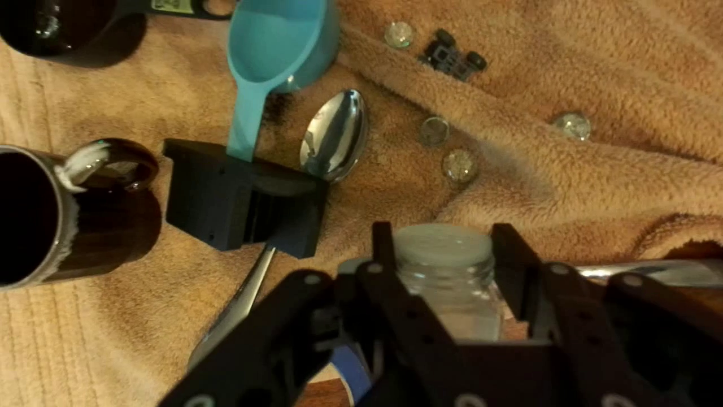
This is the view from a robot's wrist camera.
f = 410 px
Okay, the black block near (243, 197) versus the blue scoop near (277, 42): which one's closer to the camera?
black block
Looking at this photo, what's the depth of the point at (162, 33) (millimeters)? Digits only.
294
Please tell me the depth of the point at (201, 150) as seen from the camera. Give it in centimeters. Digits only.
22.6
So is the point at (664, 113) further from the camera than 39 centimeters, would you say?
no
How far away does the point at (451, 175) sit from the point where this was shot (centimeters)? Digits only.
25.6
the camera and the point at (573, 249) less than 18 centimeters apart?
no
